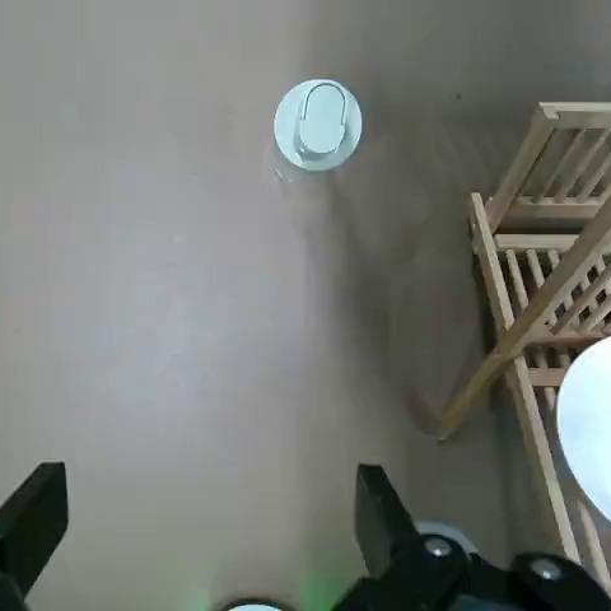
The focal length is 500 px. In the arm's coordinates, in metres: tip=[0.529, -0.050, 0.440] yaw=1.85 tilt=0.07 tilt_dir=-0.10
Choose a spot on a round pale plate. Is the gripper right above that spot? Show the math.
Round pale plate: pixel (601, 397)
Going straight down, the gripper lands at: (249, 283)
Error right in the image ≈ 0.310 m
Error up in the image ≈ -0.077 m
Image right, in the arm's axes = (cos(yaw), sin(yaw)) = (cos(1.85), sin(1.85)) = (-0.276, 0.961)
Image up, in the arm's axes = (-sin(yaw), cos(yaw)) = (-0.961, -0.276)
Move = error right × image right + error up × image up = 0.310 × (-0.276, 0.961) + (-0.077) × (-0.961, -0.276) = (-0.012, 0.319) m
New position = tip + move = (0.529, -0.050) + (-0.012, 0.319) = (0.517, 0.269) m
Distance to move = √((-0.012)² + 0.319²) = 0.319 m
Lined up (within 0.02 m)? 0.319 ≥ 0.02, so no
